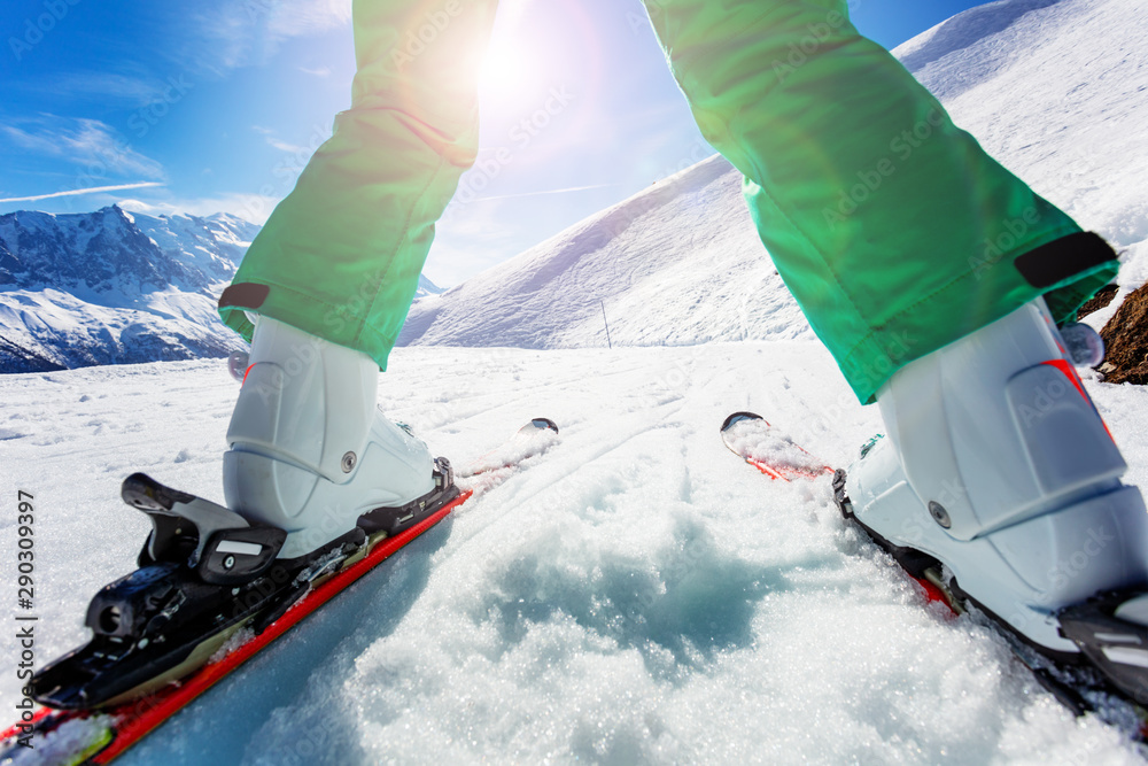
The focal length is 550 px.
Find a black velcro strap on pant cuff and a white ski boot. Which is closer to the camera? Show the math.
Black velcro strap on pant cuff: pixel (1063, 258), depth: about 44.7 cm
White ski boot: pixel (320, 445), depth: about 61.8 cm
Depths: 44.7 < 61.8
Answer: black velcro strap on pant cuff
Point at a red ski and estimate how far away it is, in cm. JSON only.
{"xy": [769, 449], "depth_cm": 102.6}
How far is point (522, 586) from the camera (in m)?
0.640
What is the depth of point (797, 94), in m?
0.521
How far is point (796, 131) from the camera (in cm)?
52.2
